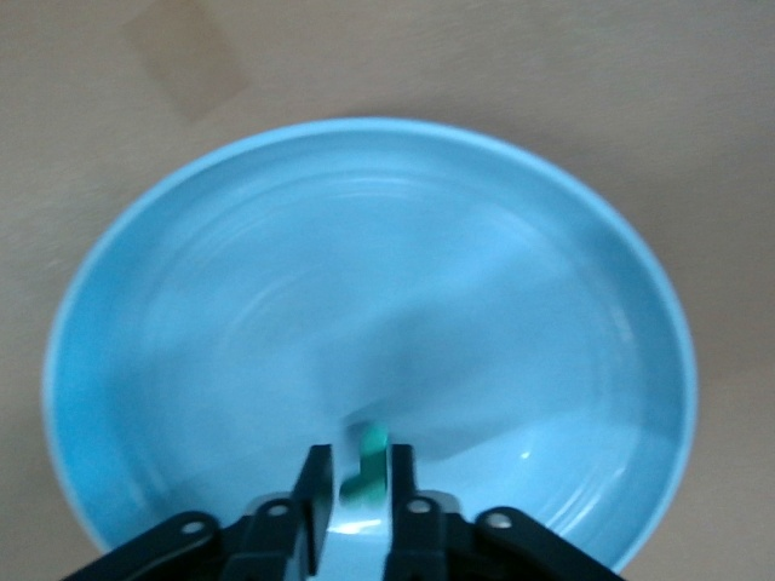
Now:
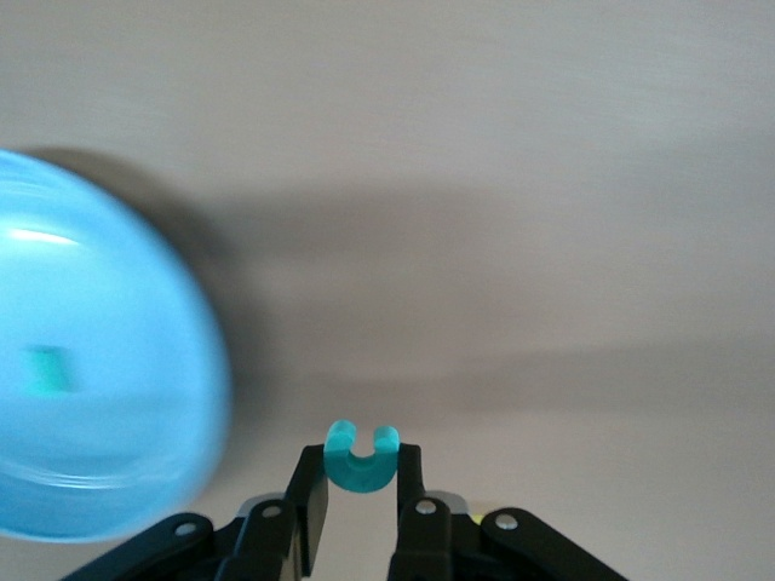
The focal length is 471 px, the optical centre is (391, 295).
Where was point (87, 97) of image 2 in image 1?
[373, 20]
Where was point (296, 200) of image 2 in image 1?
[718, 68]
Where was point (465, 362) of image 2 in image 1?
out of view
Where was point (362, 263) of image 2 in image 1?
out of view
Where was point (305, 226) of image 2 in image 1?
[736, 105]
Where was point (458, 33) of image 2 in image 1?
out of view
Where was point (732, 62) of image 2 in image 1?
out of view
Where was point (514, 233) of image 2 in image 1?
out of view
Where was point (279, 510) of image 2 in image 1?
on the gripper
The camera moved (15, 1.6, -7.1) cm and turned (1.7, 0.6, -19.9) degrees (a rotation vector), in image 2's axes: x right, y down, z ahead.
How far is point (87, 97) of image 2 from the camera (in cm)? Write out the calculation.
Match in image 1: (373, 20)
Lens distortion: small
Corrected for the turn = (373, 20) rotated by (-1.7, -0.6, 19.9) degrees = (459, 48)
Shift in x = 459 - 87 = 372 px
Pixels from centre = 459 - 391 = 68 px
Depth = (focal length * move right - pixels from centre * move ahead) / shift = (471 * 15 - 68 * (-7.1)) / 372 = (7065 - (-482.8)) / 372 = 7547.8 / 372 = 20.3 cm
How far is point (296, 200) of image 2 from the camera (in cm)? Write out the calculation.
Match in image 1: (718, 68)
Lens distortion: small
Corrected for the turn = (718, 68) rotated by (-1.7, -0.6, 19.9) degrees = (762, 207)
Shift in x = 762 - 296 = 466 px
Pixels from centre = 762 - 391 = 371 px
Depth = (focal length * move right - pixels from centre * move ahead) / shift = (471 * 15 - 371 * (-7.1)) / 466 = (7065 - (-2634.1)) / 466 = 9699.1 / 466 = 20.8 cm
